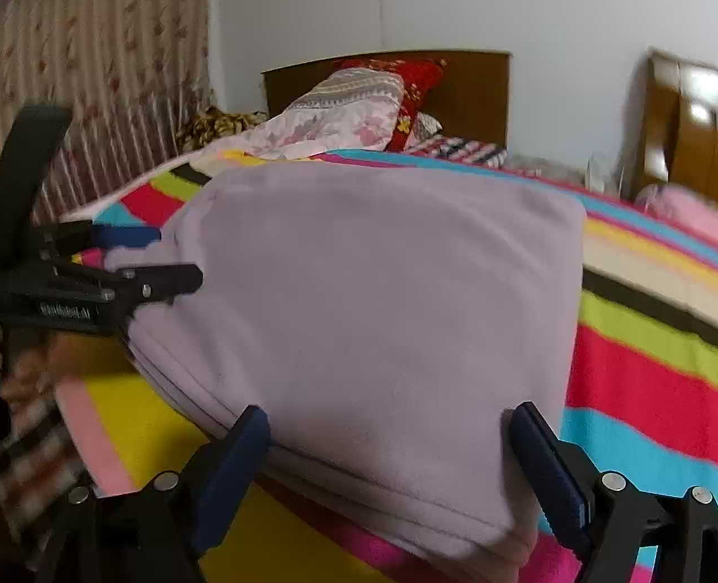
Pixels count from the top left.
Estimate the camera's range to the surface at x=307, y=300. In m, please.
0.158
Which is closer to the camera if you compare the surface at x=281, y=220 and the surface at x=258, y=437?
surface at x=258, y=437
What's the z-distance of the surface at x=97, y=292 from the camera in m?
0.126
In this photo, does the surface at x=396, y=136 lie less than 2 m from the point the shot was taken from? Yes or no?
Yes.
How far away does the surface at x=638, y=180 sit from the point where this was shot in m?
1.015
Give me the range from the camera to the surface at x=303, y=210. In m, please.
0.217
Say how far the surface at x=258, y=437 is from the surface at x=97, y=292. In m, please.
0.104
